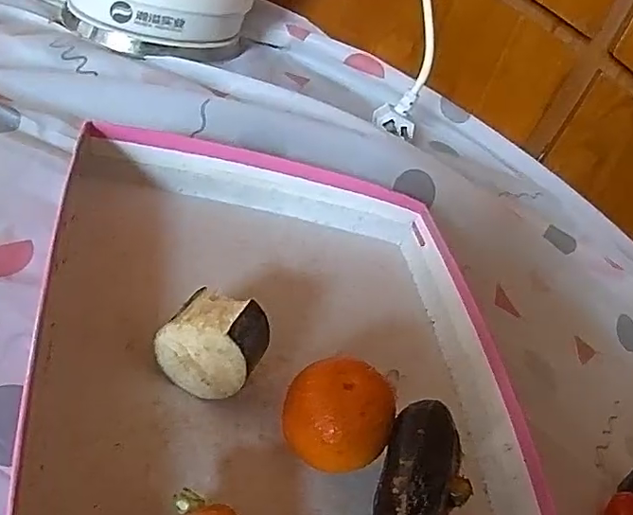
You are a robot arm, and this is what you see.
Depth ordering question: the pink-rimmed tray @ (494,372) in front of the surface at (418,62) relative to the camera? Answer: yes
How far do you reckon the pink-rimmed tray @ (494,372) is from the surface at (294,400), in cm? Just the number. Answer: 10.3
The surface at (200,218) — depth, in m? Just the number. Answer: 0.271
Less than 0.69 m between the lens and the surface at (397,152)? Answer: yes
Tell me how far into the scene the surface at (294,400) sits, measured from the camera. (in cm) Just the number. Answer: 18.5
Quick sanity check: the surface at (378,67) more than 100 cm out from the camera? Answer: no
